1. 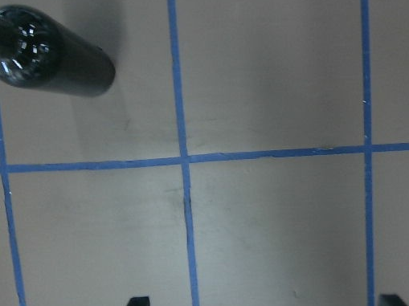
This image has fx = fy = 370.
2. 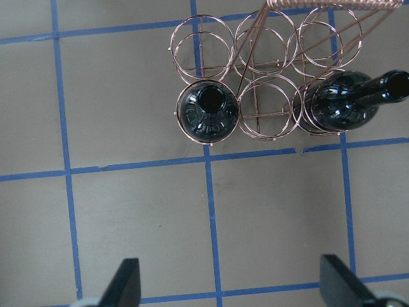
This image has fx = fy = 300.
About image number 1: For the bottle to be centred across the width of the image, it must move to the right.
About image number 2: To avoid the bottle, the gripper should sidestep left.
